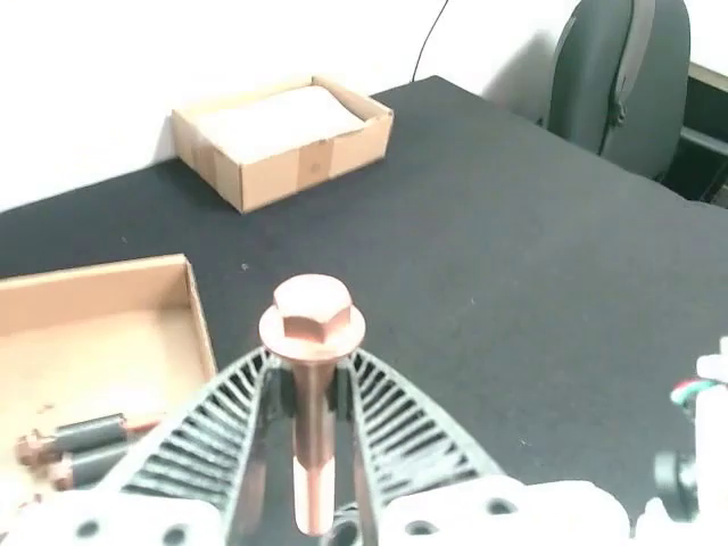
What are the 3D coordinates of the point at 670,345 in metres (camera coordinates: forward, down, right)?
(0.440, 0.068, 0.269)

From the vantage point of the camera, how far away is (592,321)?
0.44m

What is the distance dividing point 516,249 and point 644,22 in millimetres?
548

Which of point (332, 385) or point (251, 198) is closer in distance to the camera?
point (332, 385)

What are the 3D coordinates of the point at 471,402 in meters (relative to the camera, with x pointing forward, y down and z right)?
(0.360, 0.095, 0.083)

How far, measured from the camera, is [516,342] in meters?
0.41

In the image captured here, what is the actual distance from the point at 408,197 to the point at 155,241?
0.827 feet

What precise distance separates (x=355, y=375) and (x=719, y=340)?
476 millimetres

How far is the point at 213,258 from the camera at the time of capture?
16.44 inches

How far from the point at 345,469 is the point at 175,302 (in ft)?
0.54

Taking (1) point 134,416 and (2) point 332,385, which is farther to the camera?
(1) point 134,416

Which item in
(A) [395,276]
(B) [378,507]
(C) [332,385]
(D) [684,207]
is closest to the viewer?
(B) [378,507]

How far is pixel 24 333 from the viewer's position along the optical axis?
33.2cm

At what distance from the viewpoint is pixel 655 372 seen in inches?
16.27

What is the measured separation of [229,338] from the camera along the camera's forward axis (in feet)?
1.19

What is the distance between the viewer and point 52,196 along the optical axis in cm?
44.1

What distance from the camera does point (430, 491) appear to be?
7.6cm
